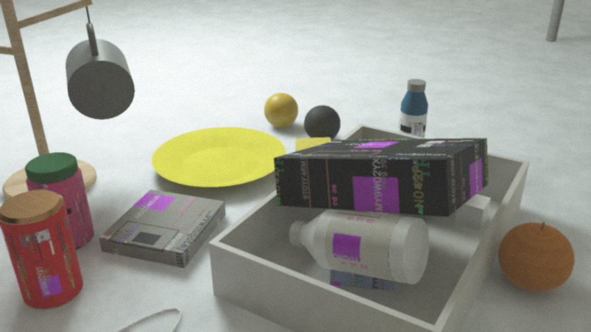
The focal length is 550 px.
### what is distance of the ball at <322, 122> to the camera
95.8 centimeters

### From this vantage point, how far off is the box at <163, 228>?
71.9 centimeters

### Give me the range from the camera to the bottle at <414, 109>.
90.7 centimeters

### I want to know how far the point at <258, 273> is from the box at <163, 228>.
19.6 centimeters

### Say how much deeper the point at <528, 97> sits than the point at <408, 311>.
58.7 centimeters

### Depth reading at the point at <258, 273>?
57.8 centimeters

### Check: the point at <246, 19> nearer than 330 centimeters to camera?
Yes

### Determine the distance from the bottle at <414, 109> to the ball at <322, 122>.
15.9 centimeters

